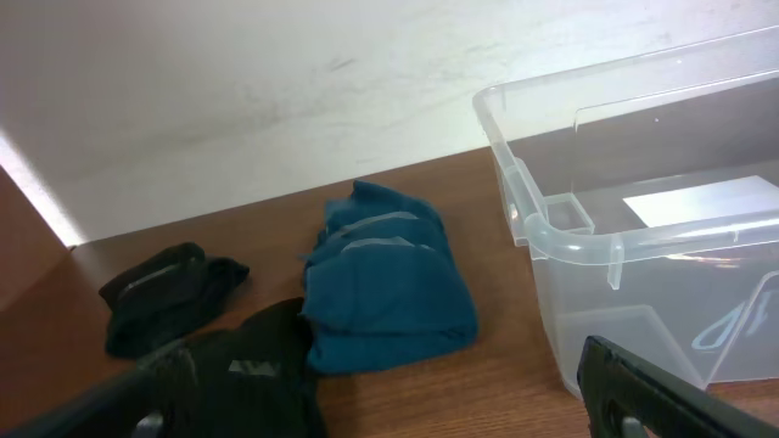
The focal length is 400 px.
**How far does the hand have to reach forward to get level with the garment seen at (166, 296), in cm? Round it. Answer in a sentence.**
To be level with the garment seen at (166, 296), the gripper must still advance 25 cm.

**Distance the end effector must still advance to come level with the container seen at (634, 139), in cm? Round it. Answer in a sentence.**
The remaining forward travel before the fingers are even with the container seen at (634, 139) is 33 cm.

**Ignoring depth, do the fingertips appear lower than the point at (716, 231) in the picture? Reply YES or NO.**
YES.

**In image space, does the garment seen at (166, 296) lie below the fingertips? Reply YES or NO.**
NO.

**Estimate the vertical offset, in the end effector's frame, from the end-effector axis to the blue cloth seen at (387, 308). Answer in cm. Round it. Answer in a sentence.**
The up/down offset of the blue cloth seen at (387, 308) from the tool axis, in the end effector's frame, is 10 cm down.

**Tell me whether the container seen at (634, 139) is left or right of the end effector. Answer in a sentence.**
The container seen at (634, 139) is positioned to the gripper's right.

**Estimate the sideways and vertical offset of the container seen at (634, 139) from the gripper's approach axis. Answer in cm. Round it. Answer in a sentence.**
In gripper coordinates, pointing the fingers straight at the container seen at (634, 139) calls for a shift of 25 cm right and 3 cm down.

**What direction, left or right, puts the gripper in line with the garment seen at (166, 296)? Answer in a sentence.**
From the hand's current position, the garment seen at (166, 296) is to the left.

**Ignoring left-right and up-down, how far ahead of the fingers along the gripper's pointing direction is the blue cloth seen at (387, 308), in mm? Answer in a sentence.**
Along where the gripper points, the separation between its tips and the blue cloth seen at (387, 308) is 150 mm.

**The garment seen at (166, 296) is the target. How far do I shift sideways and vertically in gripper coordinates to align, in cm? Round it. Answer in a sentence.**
To line the gripper up with the garment seen at (166, 296) in its own frame, it should move 22 cm left and 17 cm down.

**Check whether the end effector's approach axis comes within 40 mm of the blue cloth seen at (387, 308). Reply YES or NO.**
NO

